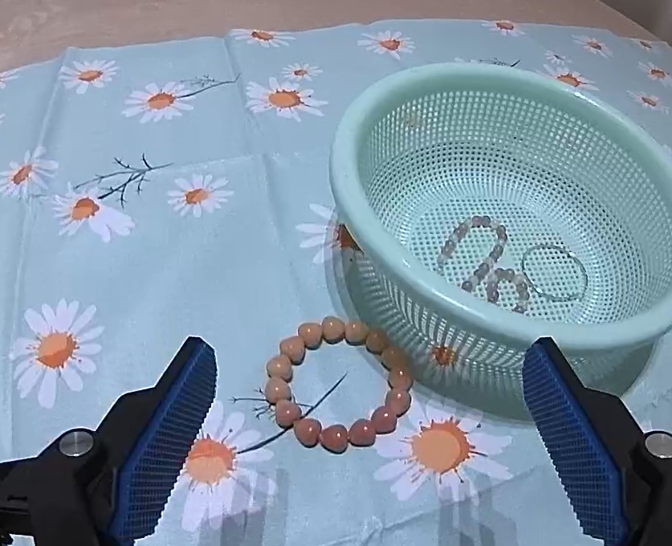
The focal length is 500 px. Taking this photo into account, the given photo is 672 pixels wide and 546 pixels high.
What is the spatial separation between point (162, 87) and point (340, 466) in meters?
0.332

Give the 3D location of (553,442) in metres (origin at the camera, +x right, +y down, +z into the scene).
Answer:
(0.045, 0.037, 0.093)

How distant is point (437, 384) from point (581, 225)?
0.162 m

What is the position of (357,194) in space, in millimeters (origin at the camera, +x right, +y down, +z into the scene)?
(9, -34, 211)

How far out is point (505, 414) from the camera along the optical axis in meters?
0.227

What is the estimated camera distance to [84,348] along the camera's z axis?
0.227 meters

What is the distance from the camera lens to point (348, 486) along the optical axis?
202 mm

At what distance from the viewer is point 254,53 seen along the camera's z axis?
43.1cm

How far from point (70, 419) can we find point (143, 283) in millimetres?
86

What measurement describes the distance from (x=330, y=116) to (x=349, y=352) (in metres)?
0.203

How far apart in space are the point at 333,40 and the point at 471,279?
313mm

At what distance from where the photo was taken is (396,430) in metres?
0.222

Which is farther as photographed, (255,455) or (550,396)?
(255,455)

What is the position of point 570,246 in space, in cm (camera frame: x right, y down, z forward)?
(15.4, -1.5, 30.0)

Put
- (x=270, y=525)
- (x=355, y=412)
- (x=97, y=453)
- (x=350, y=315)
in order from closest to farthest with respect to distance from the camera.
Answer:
(x=97, y=453)
(x=270, y=525)
(x=355, y=412)
(x=350, y=315)

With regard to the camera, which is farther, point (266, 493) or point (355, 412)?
point (355, 412)

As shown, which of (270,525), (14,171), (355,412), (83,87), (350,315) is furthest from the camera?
(83,87)

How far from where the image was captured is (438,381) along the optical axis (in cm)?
23.8

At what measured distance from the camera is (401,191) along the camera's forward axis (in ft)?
1.024

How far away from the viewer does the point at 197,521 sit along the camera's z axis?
0.607 ft

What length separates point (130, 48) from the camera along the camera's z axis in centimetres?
42.7

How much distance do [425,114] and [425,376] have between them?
16.3 centimetres

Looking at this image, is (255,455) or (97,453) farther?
(255,455)
